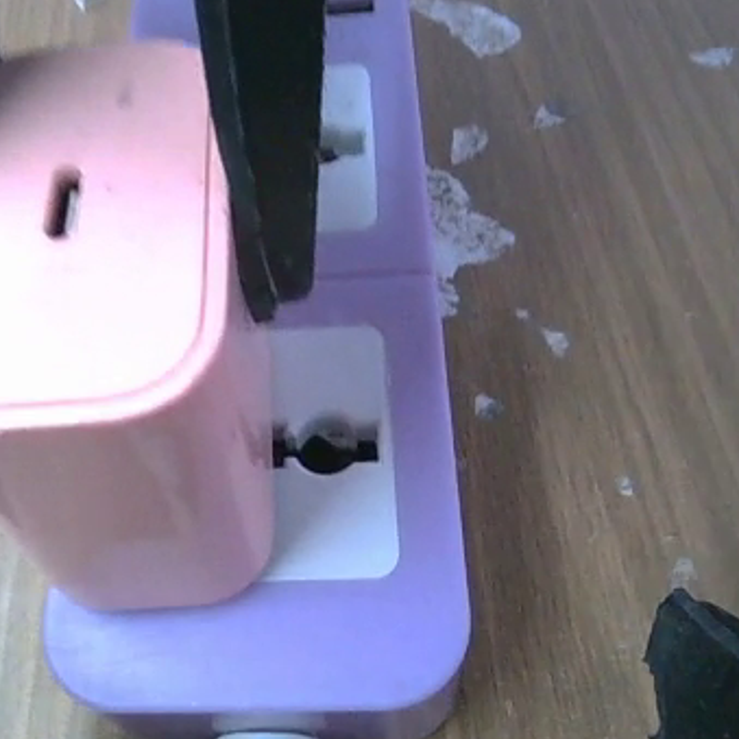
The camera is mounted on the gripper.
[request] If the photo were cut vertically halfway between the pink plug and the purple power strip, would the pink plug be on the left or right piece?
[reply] left
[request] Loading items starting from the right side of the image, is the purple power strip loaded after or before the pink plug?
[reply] before
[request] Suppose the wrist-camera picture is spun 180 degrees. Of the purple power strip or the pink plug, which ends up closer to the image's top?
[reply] the purple power strip
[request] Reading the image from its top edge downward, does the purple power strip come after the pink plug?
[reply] yes
